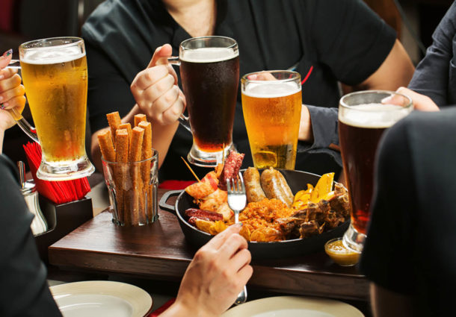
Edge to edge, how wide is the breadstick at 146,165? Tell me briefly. Probably around 0.013 metres.
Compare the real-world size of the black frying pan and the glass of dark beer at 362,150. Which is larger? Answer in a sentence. The bigger one is the black frying pan.
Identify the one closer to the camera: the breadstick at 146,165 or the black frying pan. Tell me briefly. Closer: the black frying pan
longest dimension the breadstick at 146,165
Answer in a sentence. It's about 0.159 metres long.
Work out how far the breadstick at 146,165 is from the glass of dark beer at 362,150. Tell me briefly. approx 0.416 metres
